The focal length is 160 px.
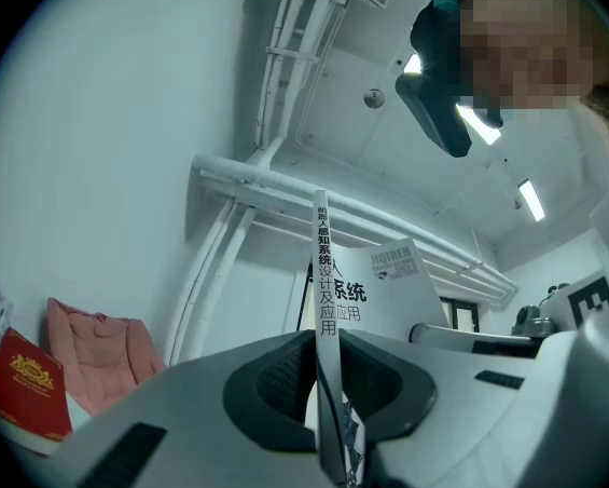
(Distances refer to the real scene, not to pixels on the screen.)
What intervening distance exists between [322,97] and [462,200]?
7.042 feet

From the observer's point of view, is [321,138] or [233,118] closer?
[233,118]

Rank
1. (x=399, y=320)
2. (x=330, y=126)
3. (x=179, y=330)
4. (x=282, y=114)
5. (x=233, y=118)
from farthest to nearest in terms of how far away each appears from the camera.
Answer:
(x=330, y=126), (x=282, y=114), (x=233, y=118), (x=179, y=330), (x=399, y=320)

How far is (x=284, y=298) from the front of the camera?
0.854 meters

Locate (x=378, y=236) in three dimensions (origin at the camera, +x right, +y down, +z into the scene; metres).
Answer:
(0.538, -0.052, 1.104)

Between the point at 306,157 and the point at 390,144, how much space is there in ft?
3.093

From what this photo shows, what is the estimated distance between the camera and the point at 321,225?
0.382ft

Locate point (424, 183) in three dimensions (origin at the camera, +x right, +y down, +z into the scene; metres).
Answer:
(1.437, -0.751, 1.604)

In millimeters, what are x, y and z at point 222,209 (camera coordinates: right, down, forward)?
(-625, -257, 1172)

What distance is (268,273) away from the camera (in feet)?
3.042

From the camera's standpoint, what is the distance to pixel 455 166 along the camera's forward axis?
1.392 meters

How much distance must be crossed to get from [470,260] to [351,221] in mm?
1277

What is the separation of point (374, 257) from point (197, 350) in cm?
77.9

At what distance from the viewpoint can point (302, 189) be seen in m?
1.062

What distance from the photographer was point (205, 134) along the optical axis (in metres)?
0.819

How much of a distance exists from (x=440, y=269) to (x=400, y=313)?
1.509m

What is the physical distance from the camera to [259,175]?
0.988 metres

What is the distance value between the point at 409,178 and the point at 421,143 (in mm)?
469

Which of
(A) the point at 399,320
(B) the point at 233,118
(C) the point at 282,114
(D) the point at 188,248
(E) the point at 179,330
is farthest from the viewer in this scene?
(C) the point at 282,114

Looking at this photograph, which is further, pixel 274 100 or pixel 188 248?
pixel 274 100

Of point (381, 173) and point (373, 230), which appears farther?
point (381, 173)

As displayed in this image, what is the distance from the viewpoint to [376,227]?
3.612ft

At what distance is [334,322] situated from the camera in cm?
8.7
